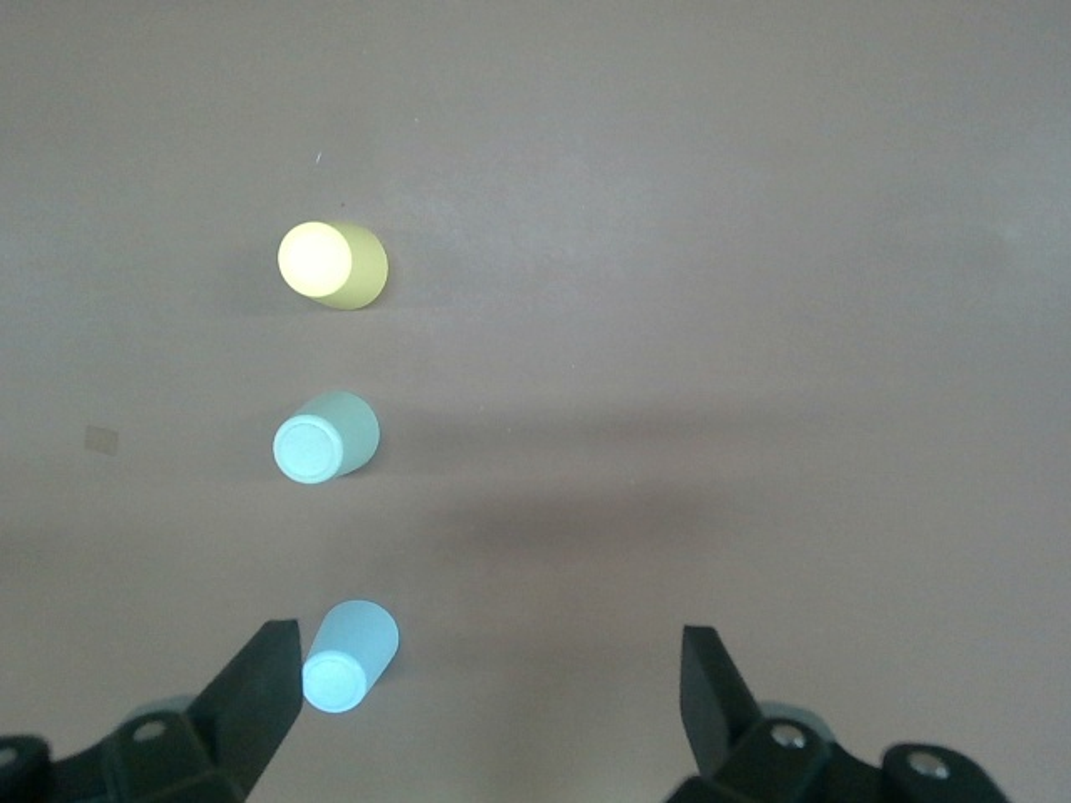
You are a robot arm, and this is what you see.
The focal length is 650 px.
What's the physical length of the blue cup at (x=348, y=656)? Report lengths in inches. Round it. Spell it out.
four inches
what depth is the yellow cup at (x=332, y=265) at
Report lengths in inches. Round it. Spell it out.
nineteen inches
Please determine how far apart the mint cup at (x=325, y=440) and the yellow cup at (x=332, y=265) are. Report lengths in inches. Round it. Spell it out.
five inches
Wider than 4 inches? I mean the blue cup at (x=348, y=656). Answer yes or no.
no
